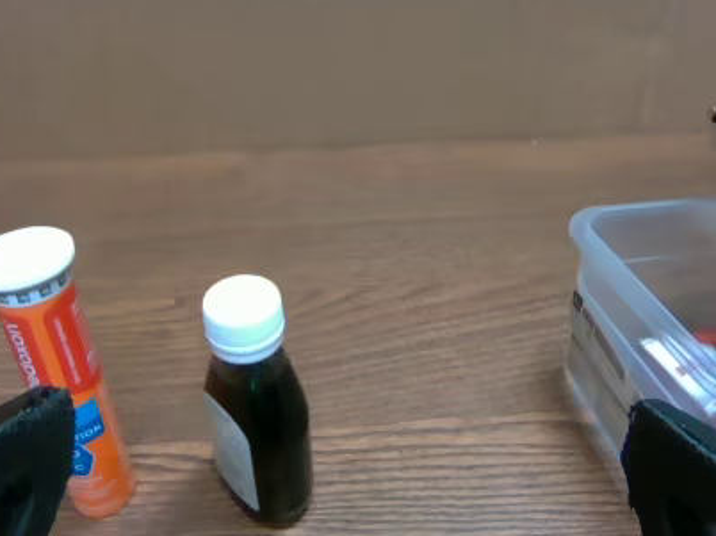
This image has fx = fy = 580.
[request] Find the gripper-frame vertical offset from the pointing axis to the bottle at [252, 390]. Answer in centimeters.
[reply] 8.3 centimetres down
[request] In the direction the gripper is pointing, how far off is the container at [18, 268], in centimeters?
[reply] ~9.6 centimetres
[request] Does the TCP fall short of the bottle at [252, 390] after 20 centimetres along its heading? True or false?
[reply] false
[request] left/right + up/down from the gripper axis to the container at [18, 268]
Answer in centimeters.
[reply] 11.1 centimetres to the left; 2.9 centimetres down
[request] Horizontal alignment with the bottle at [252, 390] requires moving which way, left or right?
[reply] left
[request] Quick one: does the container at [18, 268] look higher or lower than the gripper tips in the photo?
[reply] higher
